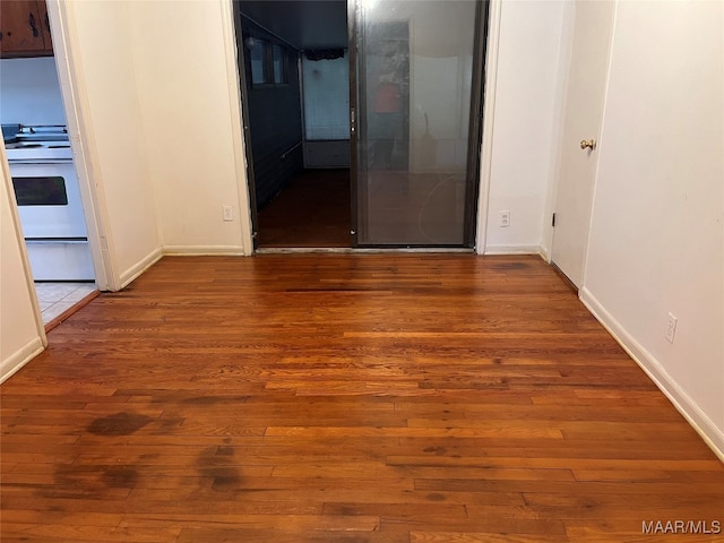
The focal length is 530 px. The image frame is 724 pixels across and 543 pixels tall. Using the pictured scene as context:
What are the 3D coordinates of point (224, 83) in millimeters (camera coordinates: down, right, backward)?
(-1373, -1002, -3889)

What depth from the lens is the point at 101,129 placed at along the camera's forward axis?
3.39 metres

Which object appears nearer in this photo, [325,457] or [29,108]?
[325,457]

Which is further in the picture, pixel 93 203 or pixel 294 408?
pixel 93 203

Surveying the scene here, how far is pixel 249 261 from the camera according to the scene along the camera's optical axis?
4156 mm

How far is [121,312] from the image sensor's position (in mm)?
3225

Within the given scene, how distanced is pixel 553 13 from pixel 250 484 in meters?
3.53

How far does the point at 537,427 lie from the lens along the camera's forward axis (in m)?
2.08

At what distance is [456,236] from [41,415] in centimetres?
306

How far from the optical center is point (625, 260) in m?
2.70

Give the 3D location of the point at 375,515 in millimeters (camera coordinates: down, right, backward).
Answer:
(761, 41, -1665)

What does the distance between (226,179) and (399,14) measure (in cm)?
174

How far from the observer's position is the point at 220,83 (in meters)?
3.89

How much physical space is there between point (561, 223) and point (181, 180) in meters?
2.85

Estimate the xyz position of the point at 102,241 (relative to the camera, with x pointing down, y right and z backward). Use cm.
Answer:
(-19, -168, -346)

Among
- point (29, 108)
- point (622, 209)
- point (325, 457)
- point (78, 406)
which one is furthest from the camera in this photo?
point (29, 108)

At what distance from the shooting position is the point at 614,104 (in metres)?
2.85

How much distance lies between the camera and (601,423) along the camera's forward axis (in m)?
2.10

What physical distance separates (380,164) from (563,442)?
264cm

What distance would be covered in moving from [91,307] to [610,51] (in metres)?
3.38

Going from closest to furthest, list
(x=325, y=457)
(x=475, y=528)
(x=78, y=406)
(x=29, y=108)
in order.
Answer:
(x=475, y=528) → (x=325, y=457) → (x=78, y=406) → (x=29, y=108)

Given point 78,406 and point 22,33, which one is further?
point 22,33

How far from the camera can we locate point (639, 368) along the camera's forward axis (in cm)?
249
